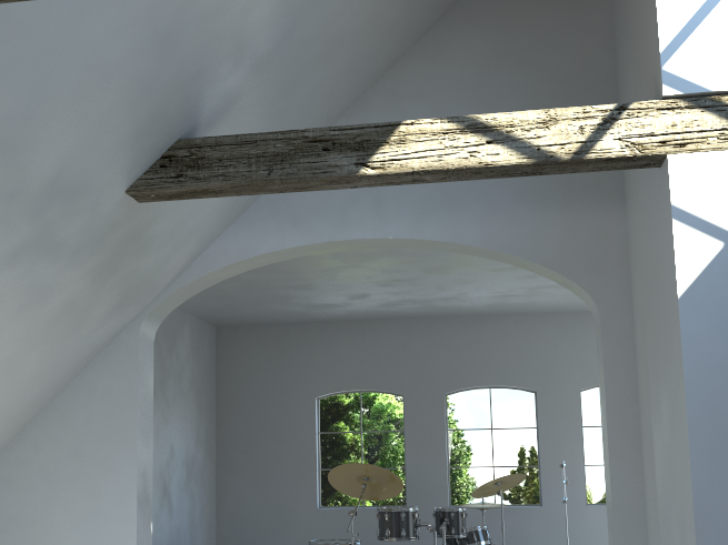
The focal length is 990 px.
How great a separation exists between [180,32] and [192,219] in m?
1.53

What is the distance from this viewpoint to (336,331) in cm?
1074

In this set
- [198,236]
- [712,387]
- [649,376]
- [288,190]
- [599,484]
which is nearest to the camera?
[712,387]

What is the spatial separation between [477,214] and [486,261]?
7.85ft

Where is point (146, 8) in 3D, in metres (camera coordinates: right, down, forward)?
(-0.79, -0.95, 3.58)

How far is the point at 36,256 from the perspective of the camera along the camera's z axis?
4.28 metres

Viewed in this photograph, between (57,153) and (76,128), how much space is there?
0.43ft

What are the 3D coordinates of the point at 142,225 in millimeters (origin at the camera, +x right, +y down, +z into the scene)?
(-1093, -231, 4838)

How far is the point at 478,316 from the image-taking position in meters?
10.6

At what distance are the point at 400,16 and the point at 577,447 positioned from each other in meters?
6.14

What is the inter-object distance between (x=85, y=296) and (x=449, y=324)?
6134 mm

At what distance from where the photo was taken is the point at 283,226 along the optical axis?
5.64 m

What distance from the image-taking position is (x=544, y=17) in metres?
5.67

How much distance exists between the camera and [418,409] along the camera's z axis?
34.3 ft

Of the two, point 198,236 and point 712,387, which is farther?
point 198,236

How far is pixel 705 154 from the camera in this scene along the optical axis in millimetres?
4123

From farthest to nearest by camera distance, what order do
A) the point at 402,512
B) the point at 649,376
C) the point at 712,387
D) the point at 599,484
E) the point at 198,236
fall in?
the point at 599,484, the point at 402,512, the point at 198,236, the point at 649,376, the point at 712,387

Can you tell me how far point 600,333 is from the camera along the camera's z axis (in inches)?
209

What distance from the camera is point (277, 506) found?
34.3 ft

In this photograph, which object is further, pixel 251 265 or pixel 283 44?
pixel 251 265

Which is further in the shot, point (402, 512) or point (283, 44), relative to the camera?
point (402, 512)

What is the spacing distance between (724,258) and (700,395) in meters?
0.56

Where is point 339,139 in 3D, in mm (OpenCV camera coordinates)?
(-109, -584, 4362)
